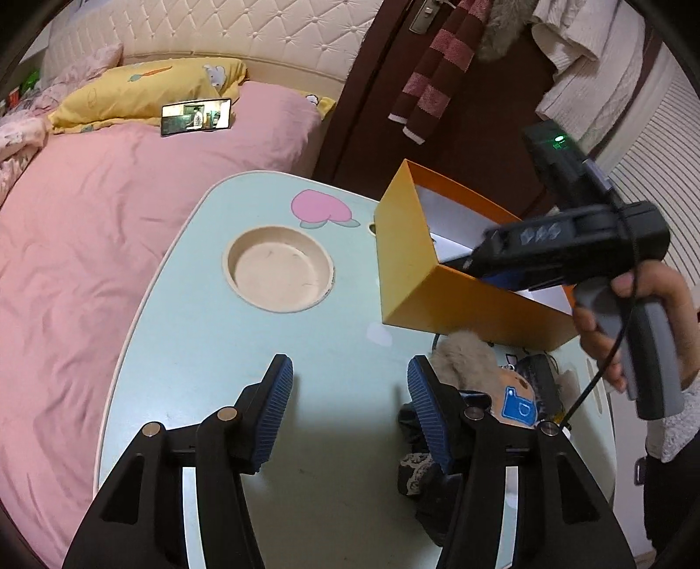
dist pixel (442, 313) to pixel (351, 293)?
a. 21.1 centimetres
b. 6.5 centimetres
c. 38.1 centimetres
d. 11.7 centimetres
b.
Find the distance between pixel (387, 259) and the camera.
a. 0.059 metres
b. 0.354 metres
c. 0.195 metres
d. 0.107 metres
c.
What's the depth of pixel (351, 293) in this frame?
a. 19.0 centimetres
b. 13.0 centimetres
a.
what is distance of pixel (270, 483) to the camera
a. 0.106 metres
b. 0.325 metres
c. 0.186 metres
a.
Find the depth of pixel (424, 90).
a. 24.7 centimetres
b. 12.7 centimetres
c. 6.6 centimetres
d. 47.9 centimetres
d.
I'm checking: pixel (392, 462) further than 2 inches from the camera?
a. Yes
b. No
a.
